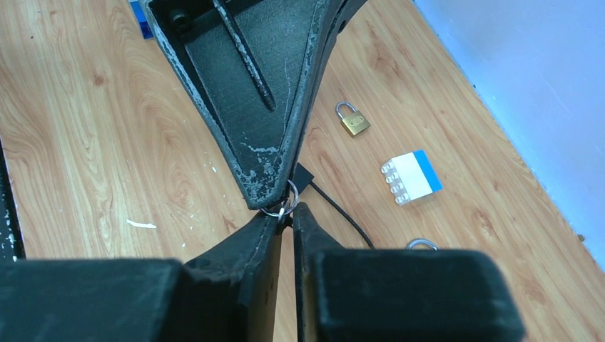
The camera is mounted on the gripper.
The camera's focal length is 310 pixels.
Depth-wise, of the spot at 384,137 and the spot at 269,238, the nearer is the spot at 269,238.
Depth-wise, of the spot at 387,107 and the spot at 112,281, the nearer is the spot at 112,281.
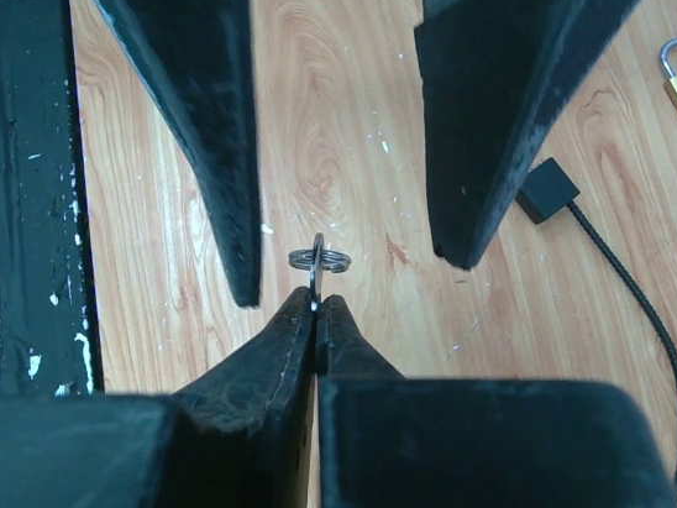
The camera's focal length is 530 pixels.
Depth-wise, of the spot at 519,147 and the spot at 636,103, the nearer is the spot at 519,147.
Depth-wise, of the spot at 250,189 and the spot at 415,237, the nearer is the spot at 250,189.
